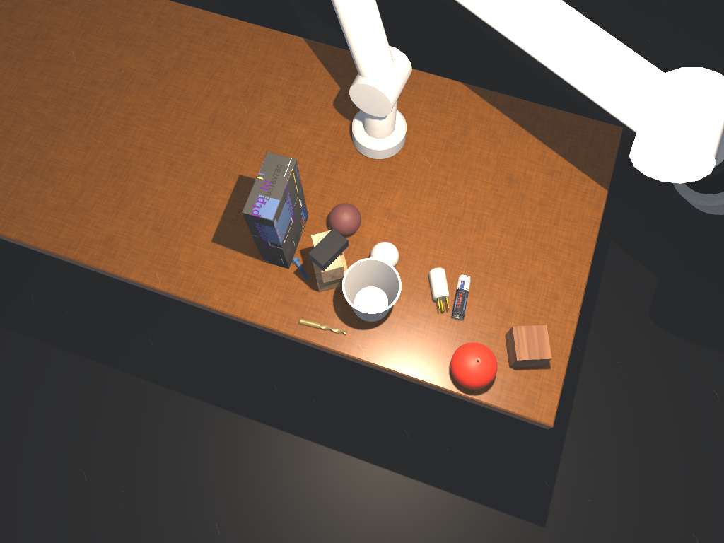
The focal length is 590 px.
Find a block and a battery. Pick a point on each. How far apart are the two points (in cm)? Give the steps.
Block: at (528, 346), depth: about 81.2 cm
Battery: at (461, 297), depth: about 86.8 cm
Gap in the image plane: about 10.5 cm
Depth gap = 86.8 - 81.2 = 5.6 cm
Straight-line distance = sqrt(gap in the image plane^2 + depth gap^2) = sqrt(10.5^2 + 5.6^2) = 11.9 cm
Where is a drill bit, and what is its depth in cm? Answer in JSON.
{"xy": [321, 326], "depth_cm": 86.7}
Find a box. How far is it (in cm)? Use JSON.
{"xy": [276, 210], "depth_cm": 75.1}
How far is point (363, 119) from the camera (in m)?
0.932
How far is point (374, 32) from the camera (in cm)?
75.4
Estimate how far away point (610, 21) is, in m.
2.051
